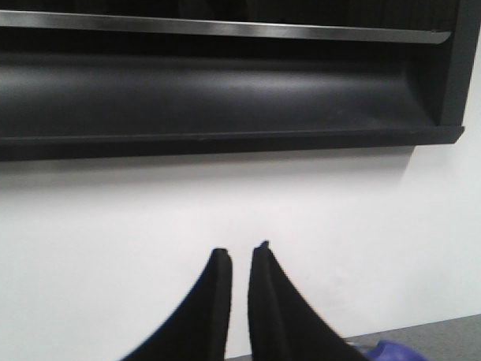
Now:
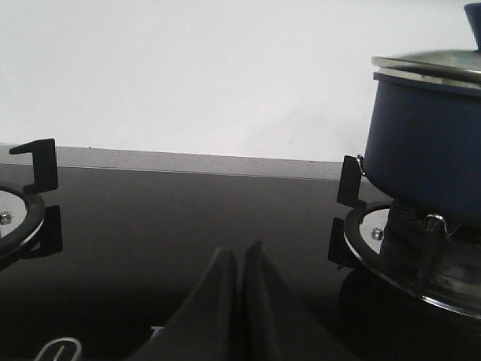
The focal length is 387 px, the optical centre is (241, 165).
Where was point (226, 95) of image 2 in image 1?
[119, 319]
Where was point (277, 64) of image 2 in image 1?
[174, 278]
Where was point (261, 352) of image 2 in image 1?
on the gripper
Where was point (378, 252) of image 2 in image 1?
out of view
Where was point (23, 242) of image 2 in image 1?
out of view
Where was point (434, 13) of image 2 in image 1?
[325, 206]
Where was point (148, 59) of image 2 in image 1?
[19, 302]
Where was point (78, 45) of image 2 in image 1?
out of view
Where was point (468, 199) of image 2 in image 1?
out of view
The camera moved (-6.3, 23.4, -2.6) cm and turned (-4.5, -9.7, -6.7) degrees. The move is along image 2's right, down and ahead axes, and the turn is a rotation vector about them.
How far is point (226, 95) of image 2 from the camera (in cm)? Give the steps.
In image 1: (119, 319)
Lens distortion: small
Without the rotation = (119, 319) rotated by (4.5, 9.7, 6.7) degrees = (176, 269)
Parallax in y = 269 − 95 = 174 px
Pixels from centre = 269 − 165 = 104 px
Depth = (focal length × move down − pixels from centre × move ahead) / parallax = (387 × 23.4 − 104 × (-2.6)) / 174 = (9055.8 − (-270.4)) / 174 = 9326.2 / 174 = 53.6 cm
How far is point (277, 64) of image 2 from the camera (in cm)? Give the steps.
In image 1: (174, 278)
Lens distortion: small
Without the rotation = (174, 278) rotated by (4.5, 9.7, 6.7) degrees = (230, 240)
Parallax in y = 240 − 64 = 176 px
Pixels from centre = 240 − 165 = 75 px
Depth = (focal length × move down − pixels from centre × move ahead) / parallax = (387 × 23.4 − 75 × (-2.6)) / 176 = (9055.8 − (-195)) / 176 = 9250.8 / 176 = 52.6 cm
